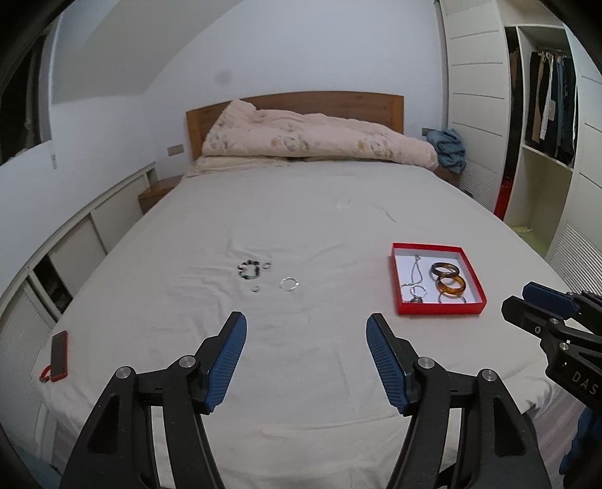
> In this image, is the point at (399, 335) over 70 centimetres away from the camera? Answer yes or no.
No
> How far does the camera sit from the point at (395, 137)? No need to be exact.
135 centimetres
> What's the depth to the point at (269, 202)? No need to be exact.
92 centimetres
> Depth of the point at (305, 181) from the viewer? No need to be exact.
111 centimetres
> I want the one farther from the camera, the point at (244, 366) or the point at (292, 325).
The point at (292, 325)
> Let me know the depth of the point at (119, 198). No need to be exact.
129 centimetres
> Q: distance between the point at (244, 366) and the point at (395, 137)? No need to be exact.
158 centimetres
